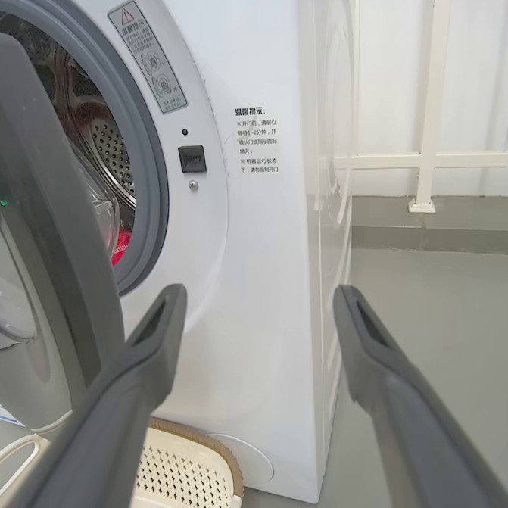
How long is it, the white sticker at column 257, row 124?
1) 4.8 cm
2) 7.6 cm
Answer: 1
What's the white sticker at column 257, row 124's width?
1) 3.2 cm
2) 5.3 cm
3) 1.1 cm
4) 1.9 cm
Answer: 1
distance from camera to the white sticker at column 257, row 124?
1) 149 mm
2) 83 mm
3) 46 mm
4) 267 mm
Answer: 4
